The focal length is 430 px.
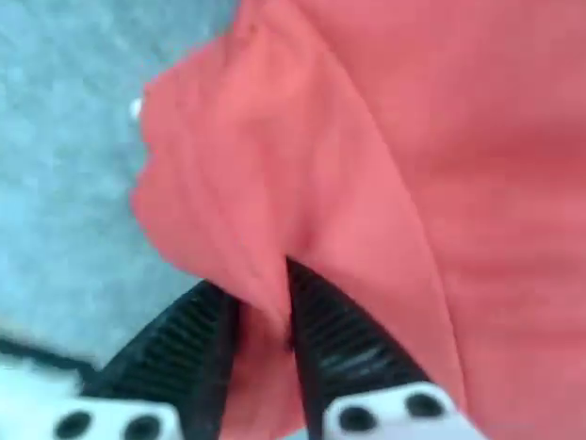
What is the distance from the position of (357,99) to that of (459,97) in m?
0.02

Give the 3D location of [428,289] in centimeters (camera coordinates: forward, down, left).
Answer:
(12.4, 2.0, -3.9)

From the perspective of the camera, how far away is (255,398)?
12.4 cm

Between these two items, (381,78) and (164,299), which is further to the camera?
(164,299)

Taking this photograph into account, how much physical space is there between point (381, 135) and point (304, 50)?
0.03m

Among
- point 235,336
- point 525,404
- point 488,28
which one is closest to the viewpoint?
point 488,28

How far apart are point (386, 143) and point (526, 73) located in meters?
0.03

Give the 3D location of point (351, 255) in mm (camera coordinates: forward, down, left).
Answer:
(118, 10, -16)

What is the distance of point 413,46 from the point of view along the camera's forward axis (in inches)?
3.56

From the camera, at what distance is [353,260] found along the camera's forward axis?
4.65 inches

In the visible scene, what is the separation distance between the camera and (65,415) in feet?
0.24

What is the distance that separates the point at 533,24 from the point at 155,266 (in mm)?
109

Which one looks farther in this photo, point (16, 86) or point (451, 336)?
point (451, 336)

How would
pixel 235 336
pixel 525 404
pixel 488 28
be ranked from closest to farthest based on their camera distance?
pixel 488 28 → pixel 235 336 → pixel 525 404

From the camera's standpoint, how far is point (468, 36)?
0.09 m

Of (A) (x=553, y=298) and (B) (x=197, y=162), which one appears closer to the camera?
(B) (x=197, y=162)

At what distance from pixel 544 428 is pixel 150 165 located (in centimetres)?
14.8

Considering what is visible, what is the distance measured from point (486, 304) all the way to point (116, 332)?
11.3cm

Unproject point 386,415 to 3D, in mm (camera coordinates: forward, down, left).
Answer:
(76, 34, -16)

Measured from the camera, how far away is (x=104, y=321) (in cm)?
13.4

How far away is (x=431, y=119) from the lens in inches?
3.92

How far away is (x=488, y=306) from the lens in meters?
0.13

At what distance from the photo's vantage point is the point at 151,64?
96mm
